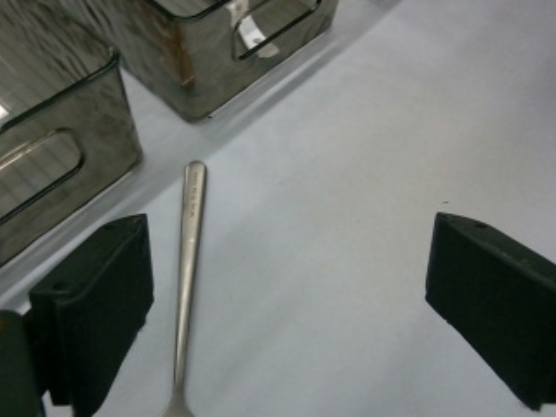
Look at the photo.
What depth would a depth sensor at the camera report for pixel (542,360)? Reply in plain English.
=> 70 mm or so.
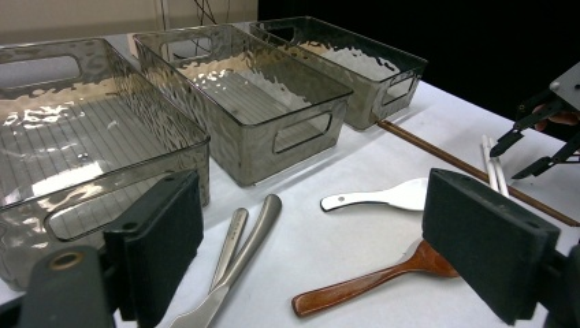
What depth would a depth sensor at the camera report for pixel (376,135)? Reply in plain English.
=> 417 mm or so.
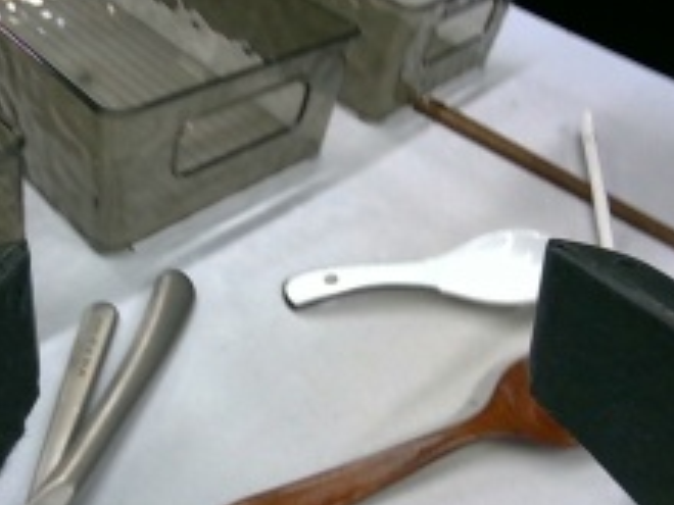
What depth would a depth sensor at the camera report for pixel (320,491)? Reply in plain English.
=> 230 mm or so.
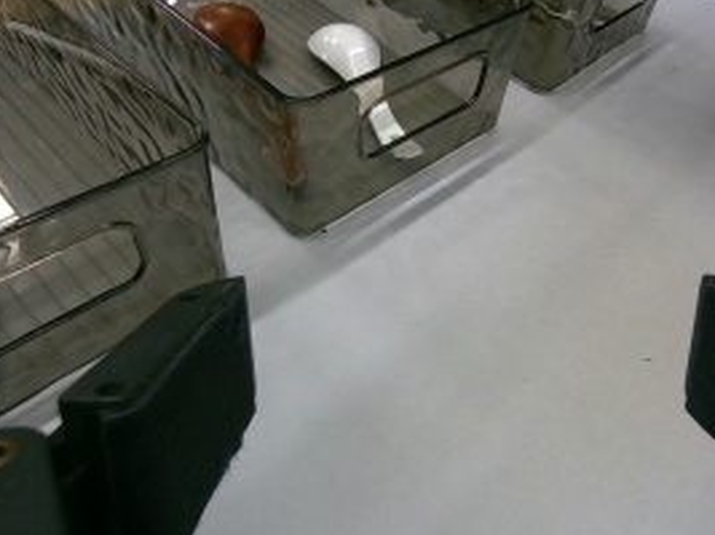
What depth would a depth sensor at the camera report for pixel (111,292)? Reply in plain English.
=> 214 mm or so.
